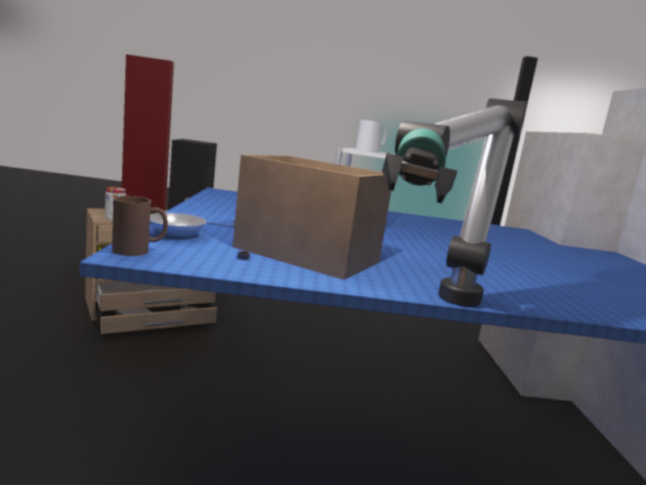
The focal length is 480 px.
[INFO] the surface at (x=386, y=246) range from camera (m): 1.36
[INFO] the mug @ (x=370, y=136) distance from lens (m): 1.52
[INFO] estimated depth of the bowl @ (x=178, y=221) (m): 1.22
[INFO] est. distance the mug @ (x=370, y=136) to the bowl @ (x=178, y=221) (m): 0.66
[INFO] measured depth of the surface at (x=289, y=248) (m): 1.06
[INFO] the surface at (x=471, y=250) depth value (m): 0.93
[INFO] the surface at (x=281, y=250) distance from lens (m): 1.07
